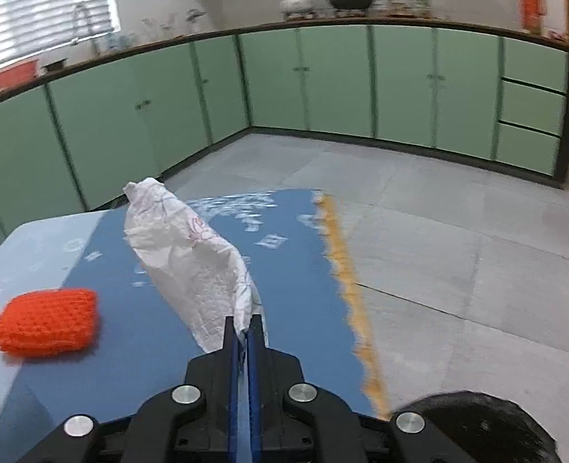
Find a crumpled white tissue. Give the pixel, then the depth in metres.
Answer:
(196,270), 0.140 metres

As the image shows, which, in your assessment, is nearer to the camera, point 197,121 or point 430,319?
point 430,319

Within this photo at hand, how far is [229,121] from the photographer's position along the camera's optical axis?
88.75 inches

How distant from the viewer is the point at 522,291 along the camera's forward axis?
0.94m

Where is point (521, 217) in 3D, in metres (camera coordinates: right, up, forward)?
(1.064, 0.063, 1.280)

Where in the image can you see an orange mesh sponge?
[49,321]

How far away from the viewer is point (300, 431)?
0.07 meters

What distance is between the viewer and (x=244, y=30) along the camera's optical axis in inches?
80.18

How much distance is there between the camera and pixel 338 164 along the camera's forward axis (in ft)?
6.12

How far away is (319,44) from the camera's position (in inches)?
72.62

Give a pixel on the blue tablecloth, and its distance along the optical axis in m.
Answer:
(298, 293), 0.333 m

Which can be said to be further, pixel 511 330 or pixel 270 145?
pixel 270 145

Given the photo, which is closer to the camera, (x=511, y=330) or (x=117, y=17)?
(x=511, y=330)

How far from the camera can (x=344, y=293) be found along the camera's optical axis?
339mm

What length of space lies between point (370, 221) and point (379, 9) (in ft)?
4.19

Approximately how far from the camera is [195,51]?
6.034ft

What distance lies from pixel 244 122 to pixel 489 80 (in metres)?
1.66

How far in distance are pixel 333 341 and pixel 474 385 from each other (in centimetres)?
67.8

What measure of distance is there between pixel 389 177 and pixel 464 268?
0.73 meters

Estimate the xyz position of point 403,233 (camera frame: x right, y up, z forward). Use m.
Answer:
(0.456, -0.005, 1.275)
